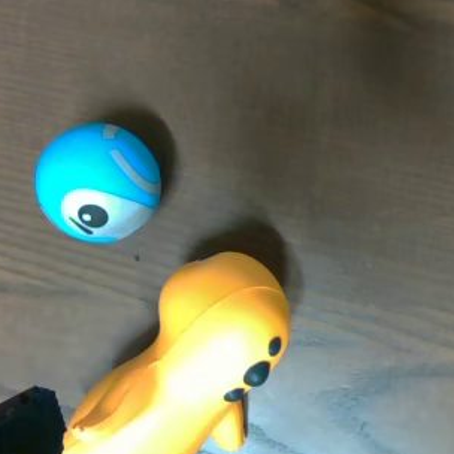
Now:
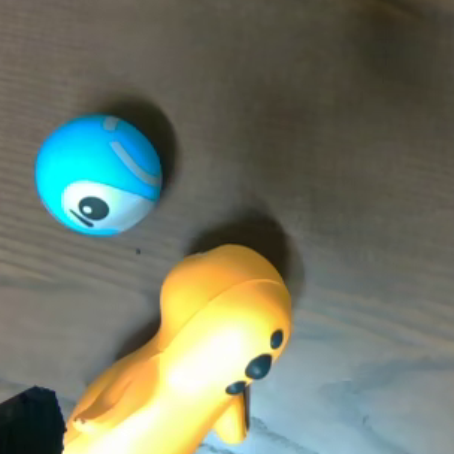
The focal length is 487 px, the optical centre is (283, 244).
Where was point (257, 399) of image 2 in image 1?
[255, 406]
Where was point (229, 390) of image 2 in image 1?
[227, 397]
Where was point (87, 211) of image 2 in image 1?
[86, 218]
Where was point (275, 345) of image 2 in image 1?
[273, 352]
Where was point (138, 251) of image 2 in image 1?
[136, 258]
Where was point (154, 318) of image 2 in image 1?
[153, 325]
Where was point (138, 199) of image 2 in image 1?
[137, 206]
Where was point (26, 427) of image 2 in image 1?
on the gripper
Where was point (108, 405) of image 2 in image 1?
[106, 412]
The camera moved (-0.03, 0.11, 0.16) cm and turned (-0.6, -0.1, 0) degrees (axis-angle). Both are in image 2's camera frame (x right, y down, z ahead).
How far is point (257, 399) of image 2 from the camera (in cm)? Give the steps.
Match in image 1: (255, 406)
Lens distortion: small
Without the rotation = (255, 406) rotated by (0.6, 0.1, 0) degrees = (256, 400)
Disparity in x = 256 − 257 = -1 px, too small to triangulate
Depth ≈ 27.4 cm
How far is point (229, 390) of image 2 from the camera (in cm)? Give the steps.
Match in image 1: (227, 397)
Lens distortion: small
Without the rotation = (227, 397) rotated by (0.6, 0.1, 0) degrees = (228, 391)
Disparity in x = 228 − 229 = -1 px, too small to triangulate
Depth ≈ 21.4 cm
